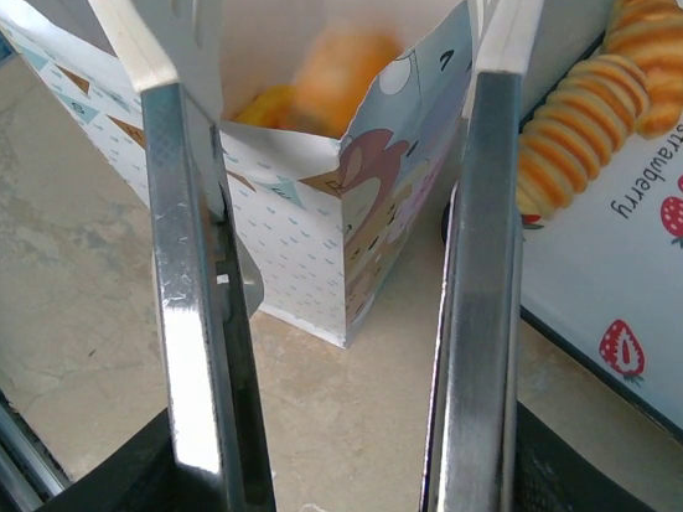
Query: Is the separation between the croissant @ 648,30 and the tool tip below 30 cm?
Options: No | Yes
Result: No
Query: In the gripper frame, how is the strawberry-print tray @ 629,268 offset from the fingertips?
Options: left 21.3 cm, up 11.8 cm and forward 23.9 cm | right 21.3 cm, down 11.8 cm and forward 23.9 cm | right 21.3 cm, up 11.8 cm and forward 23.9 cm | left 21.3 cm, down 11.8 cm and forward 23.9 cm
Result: right 21.3 cm, down 11.8 cm and forward 23.9 cm
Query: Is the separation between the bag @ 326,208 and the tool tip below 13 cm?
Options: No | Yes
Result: Yes
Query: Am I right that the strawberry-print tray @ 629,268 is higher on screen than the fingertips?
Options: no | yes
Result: yes
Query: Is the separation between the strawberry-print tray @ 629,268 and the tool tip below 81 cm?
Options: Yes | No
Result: Yes
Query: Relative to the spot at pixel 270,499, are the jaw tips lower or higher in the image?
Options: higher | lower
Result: higher
